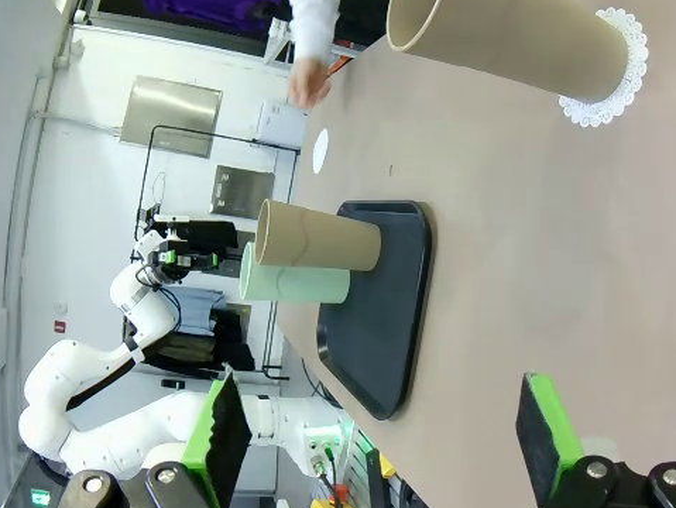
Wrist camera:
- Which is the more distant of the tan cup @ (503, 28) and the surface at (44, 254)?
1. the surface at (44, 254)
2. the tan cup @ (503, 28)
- 1.
